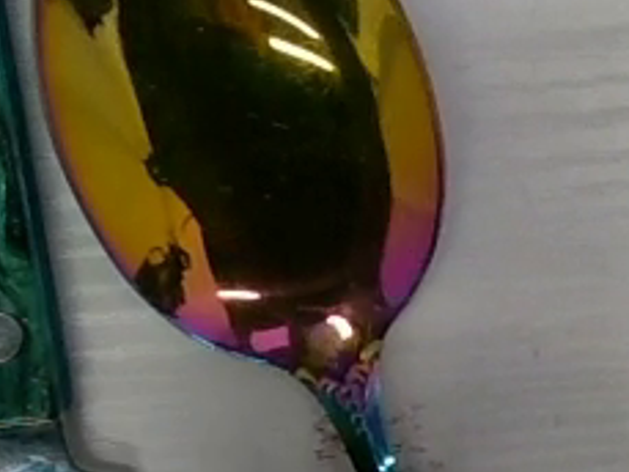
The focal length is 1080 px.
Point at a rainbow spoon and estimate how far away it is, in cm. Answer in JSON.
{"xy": [243, 86], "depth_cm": 11.1}
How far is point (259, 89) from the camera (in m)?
0.11
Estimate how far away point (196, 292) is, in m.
0.12
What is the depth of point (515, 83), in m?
0.13
